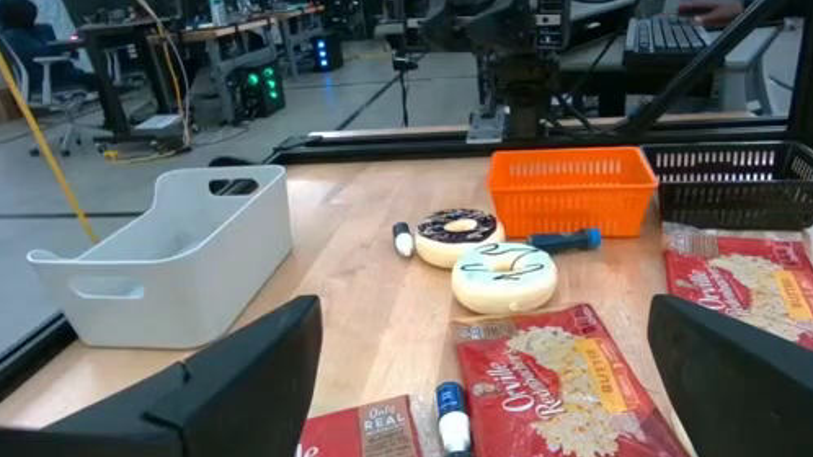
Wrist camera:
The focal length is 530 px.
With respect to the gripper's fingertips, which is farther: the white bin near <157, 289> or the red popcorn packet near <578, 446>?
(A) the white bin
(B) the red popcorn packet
(A) the white bin
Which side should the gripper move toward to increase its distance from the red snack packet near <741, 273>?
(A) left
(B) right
(A) left
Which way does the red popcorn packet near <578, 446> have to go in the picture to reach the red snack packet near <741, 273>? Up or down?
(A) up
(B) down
(A) up
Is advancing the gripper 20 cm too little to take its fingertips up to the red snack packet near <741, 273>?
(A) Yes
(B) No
(A) Yes
